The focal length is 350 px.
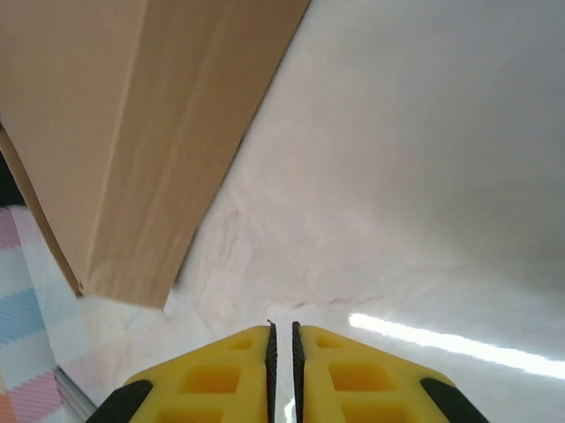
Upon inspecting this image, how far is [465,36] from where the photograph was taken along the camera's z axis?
0.09m

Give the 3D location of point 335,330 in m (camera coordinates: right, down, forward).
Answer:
(0.025, 0.050, 0.148)

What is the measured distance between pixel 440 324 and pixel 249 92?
0.366ft

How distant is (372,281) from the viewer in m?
0.13

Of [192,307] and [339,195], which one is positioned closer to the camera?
[339,195]

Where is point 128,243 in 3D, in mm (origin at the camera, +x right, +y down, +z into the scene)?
(-82, 17, 188)

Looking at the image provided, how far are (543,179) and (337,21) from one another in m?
0.08

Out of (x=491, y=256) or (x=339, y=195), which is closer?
(x=491, y=256)

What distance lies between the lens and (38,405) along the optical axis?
680 millimetres

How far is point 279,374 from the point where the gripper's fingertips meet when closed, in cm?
10.2

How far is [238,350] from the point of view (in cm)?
7.4

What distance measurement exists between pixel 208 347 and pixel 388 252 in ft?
0.24

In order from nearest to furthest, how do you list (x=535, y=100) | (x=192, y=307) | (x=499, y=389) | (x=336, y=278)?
(x=535, y=100), (x=499, y=389), (x=336, y=278), (x=192, y=307)

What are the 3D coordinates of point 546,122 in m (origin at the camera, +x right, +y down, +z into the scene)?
(0.066, -0.022, 0.085)

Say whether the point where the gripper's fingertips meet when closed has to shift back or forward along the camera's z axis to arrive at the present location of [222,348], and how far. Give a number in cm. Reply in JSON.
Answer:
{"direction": "back", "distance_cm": 1.8}

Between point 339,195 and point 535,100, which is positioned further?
point 339,195

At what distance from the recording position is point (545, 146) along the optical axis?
86 mm

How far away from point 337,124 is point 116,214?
4.56 inches

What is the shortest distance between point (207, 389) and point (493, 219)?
87 millimetres

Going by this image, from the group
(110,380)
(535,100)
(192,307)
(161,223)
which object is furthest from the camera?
(110,380)

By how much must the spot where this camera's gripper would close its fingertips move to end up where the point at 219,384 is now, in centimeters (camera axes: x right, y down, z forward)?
(-1.3, 0.0, -2.3)

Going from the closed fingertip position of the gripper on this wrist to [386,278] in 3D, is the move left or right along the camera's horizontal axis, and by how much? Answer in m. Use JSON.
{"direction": "right", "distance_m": 0.037}

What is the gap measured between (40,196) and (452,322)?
0.26m

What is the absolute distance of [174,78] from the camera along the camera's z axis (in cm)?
12.7

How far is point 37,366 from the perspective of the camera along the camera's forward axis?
26.72 inches

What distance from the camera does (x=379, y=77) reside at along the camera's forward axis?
11.0cm

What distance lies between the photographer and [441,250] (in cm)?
10.9
